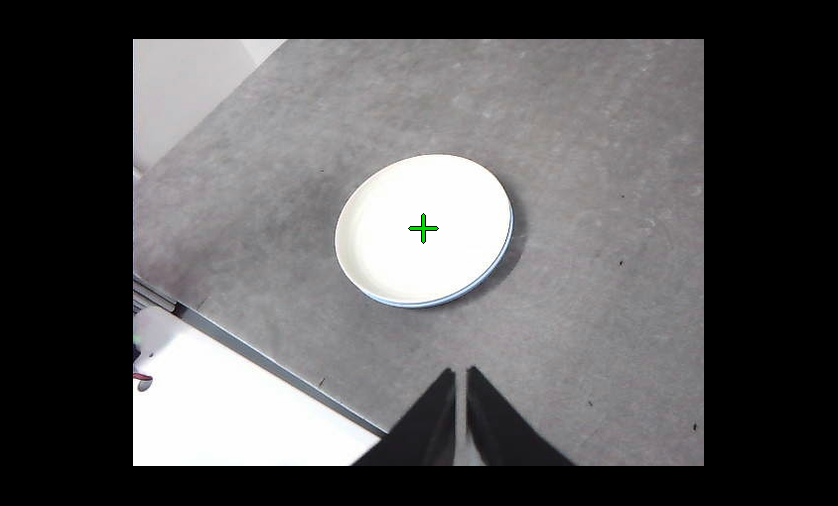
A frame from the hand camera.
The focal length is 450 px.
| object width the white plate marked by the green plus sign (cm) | 19.9 |
